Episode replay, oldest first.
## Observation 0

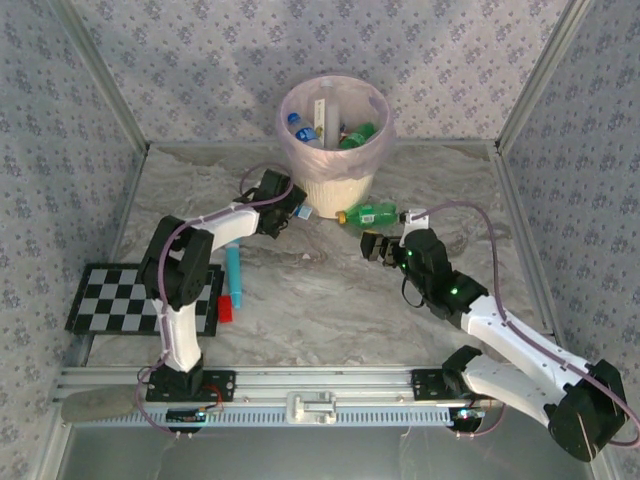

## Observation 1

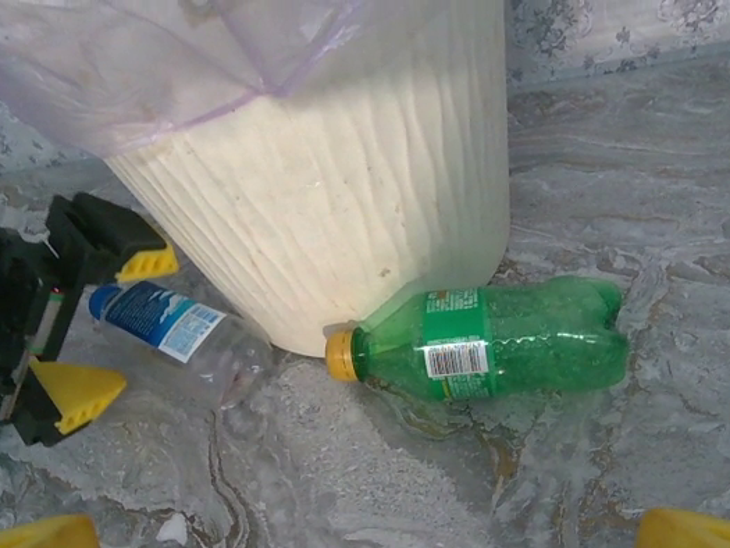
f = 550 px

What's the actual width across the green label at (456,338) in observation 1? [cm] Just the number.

3.6

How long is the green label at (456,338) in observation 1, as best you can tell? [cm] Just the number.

5.8

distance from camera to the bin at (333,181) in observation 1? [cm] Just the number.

24.0

